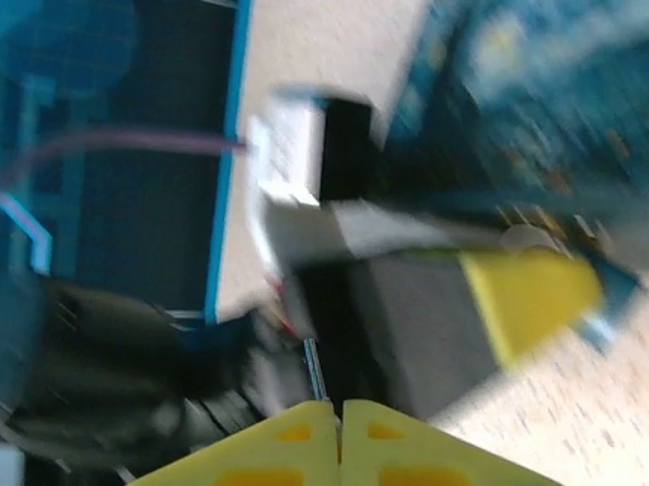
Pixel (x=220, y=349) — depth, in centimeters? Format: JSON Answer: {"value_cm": 23.0}
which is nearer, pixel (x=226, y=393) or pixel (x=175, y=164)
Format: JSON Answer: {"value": "pixel (x=226, y=393)"}
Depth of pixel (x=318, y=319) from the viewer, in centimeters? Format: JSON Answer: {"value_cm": 19.4}
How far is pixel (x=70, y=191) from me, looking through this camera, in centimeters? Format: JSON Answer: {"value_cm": 73.8}
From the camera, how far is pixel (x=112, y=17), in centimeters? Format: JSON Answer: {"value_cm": 72.3}
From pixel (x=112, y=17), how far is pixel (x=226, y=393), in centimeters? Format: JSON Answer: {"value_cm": 64.4}
